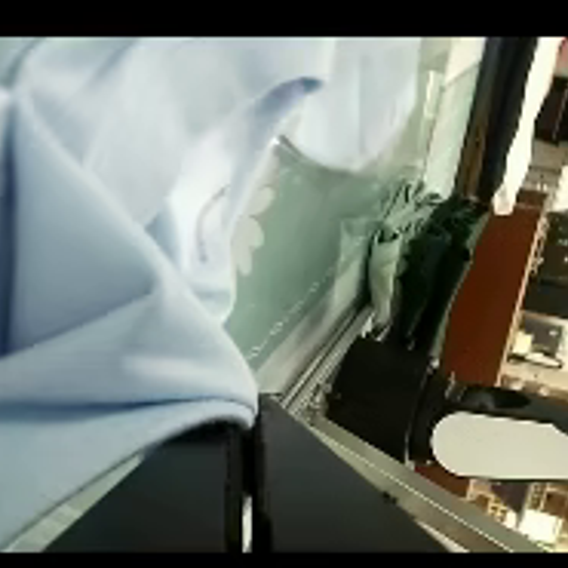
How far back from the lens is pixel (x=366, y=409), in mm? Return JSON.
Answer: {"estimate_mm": 599}
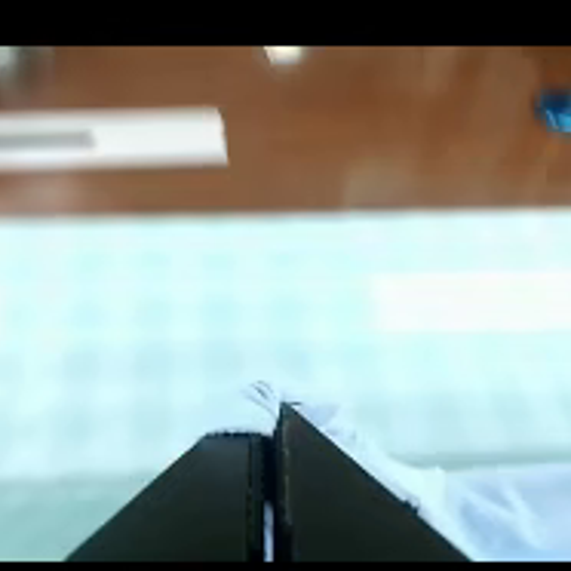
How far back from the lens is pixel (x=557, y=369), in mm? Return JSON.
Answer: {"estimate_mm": 827}
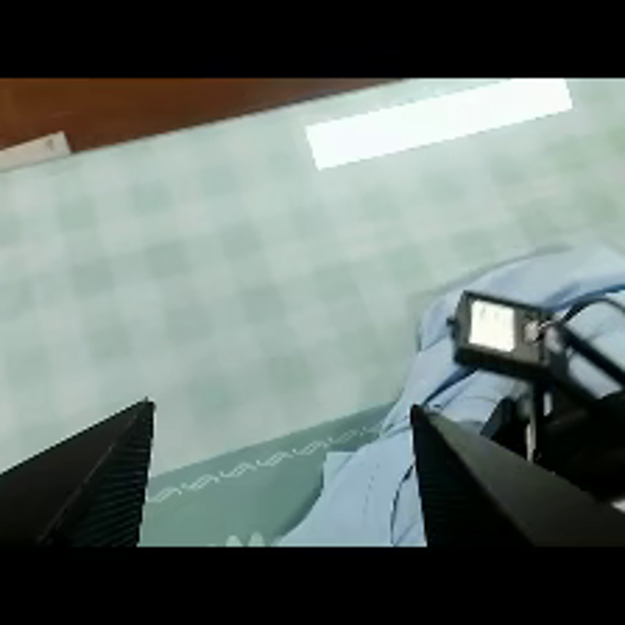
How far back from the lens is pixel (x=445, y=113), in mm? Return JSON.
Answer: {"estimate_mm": 774}
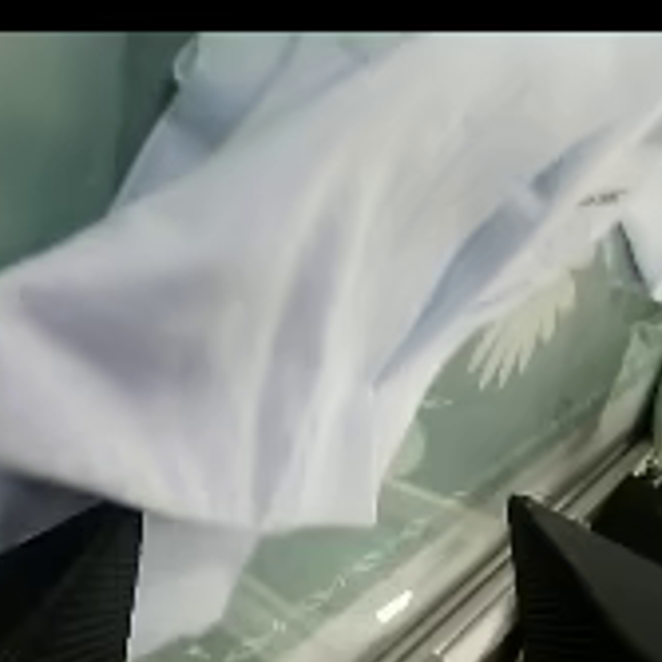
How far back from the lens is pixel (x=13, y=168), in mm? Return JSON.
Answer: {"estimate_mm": 155}
